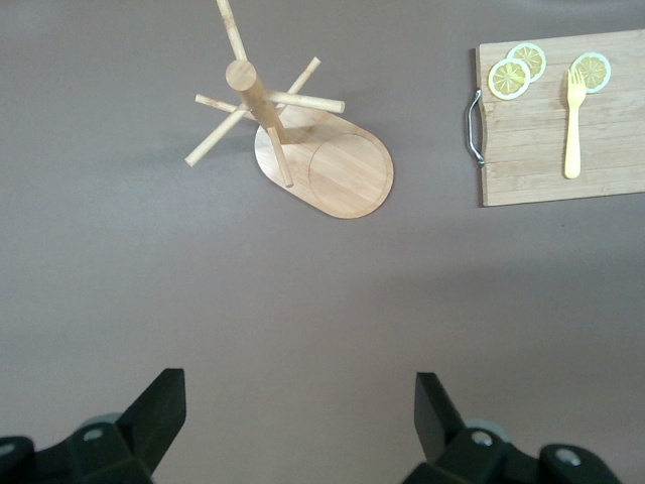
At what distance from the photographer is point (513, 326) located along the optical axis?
2.074 ft

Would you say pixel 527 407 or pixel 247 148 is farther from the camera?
pixel 527 407

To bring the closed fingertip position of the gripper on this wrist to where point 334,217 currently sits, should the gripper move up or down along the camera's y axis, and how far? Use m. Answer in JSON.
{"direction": "up", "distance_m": 0.107}

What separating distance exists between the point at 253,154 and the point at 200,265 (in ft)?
0.63

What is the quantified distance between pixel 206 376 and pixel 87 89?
1.577 feet

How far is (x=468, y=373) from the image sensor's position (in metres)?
0.64

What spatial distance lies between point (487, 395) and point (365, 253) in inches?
12.37

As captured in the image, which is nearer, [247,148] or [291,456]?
[247,148]

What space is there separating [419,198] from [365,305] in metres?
0.19

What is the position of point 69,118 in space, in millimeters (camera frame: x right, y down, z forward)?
(-390, -194, 588)

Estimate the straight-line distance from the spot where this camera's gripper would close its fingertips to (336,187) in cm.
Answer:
45.7

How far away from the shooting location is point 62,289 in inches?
24.16

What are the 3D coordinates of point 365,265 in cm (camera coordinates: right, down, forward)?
(6.3, 3.1, 61.8)

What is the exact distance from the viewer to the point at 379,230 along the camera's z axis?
0.61 metres

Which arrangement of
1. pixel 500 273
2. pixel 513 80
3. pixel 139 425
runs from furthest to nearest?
pixel 500 273, pixel 513 80, pixel 139 425

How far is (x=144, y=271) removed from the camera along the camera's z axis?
0.61 meters

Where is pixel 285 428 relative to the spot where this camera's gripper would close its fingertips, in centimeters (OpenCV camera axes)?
(-5.6, 23.9, 48.0)

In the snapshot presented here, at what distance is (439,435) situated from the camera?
0.12 m

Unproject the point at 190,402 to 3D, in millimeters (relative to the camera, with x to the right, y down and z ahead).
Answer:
(-221, 256, 637)

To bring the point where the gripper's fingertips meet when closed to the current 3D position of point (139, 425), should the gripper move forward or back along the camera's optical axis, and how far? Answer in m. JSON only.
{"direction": "back", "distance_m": 0.049}

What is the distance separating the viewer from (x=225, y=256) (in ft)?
2.01

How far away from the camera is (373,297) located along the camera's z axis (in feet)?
2.05

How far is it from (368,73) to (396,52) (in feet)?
0.17

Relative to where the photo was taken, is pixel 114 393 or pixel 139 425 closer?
pixel 139 425

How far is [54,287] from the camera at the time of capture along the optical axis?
613mm

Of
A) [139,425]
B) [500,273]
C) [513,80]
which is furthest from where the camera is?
[500,273]

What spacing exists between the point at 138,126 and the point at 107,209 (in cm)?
13.6
